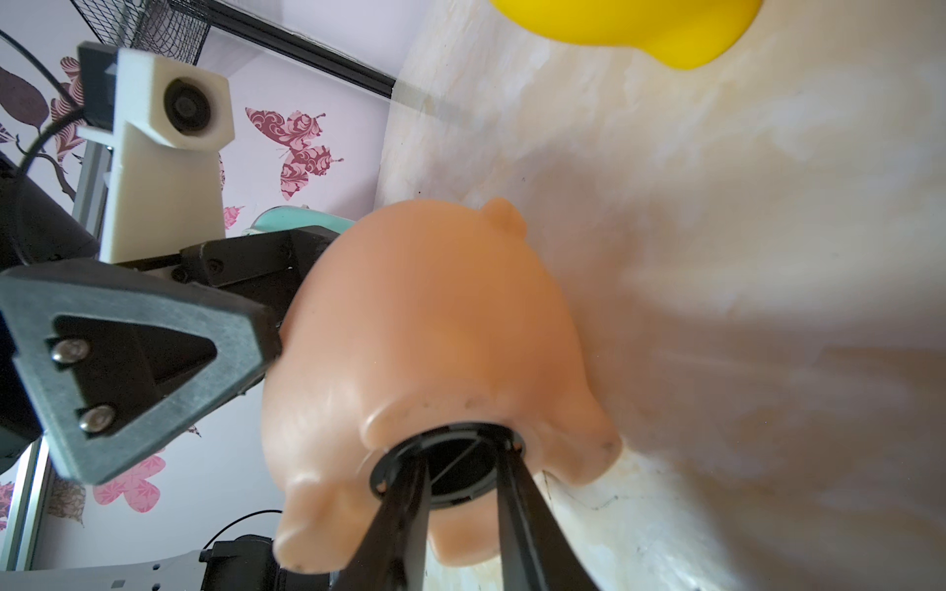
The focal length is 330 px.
Say the move that gets the fingers lined up with the black plug at 455,460. Reply in plain English.

0.1 in to the left and 0.3 in up in the gripper frame.

